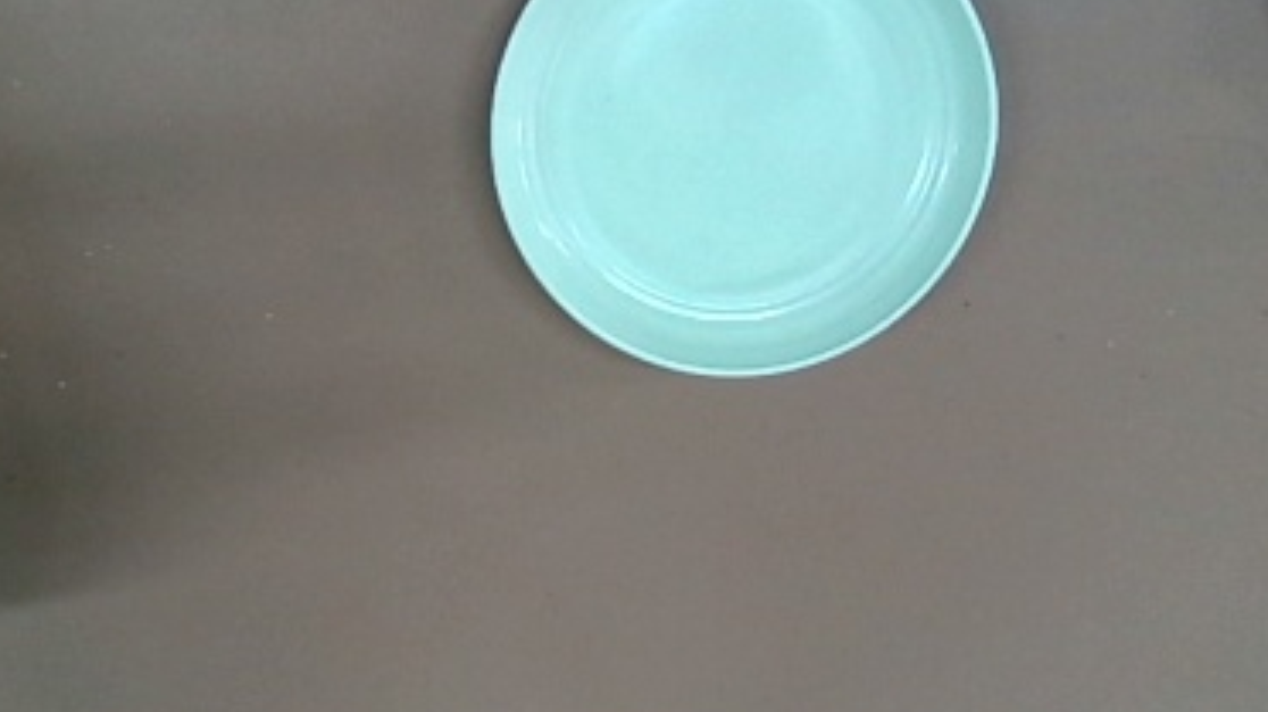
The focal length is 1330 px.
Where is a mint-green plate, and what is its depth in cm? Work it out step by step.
Pixel: (748, 80)
Opposite edges: (492, 124), (997, 124)
Size in pixels = 997 − 492 = 505 px
Physical size ≈ 20.0 cm
Distance = focal length × physical size / size in pixels = 1330 × 20.0 / 505 = 52.7 cm
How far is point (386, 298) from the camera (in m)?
0.556
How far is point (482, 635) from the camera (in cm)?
60.4
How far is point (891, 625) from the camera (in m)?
0.608
